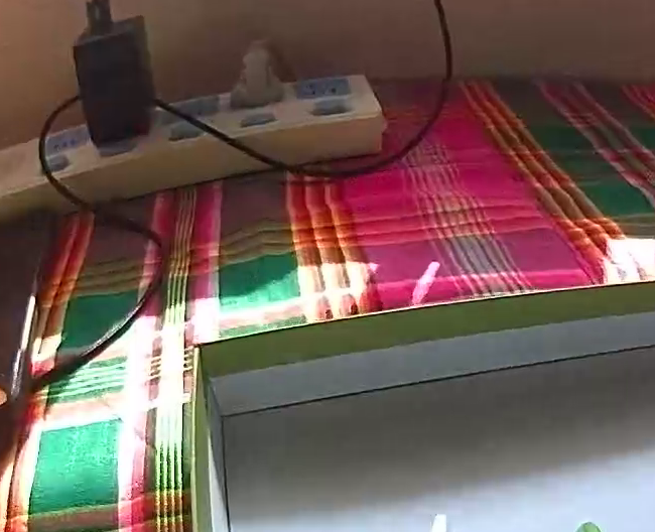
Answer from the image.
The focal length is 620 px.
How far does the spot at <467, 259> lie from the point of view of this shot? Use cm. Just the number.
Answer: 27.5
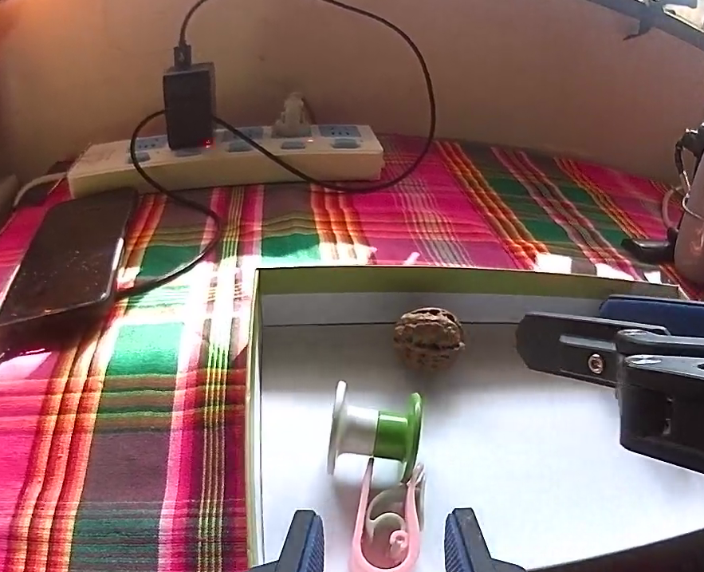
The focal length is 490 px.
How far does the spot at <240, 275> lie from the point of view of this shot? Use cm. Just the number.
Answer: 27.6
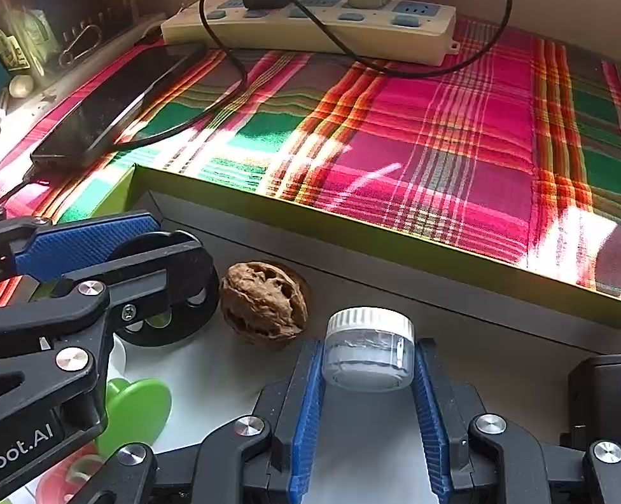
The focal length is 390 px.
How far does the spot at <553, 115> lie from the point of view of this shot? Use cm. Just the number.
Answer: 20.3
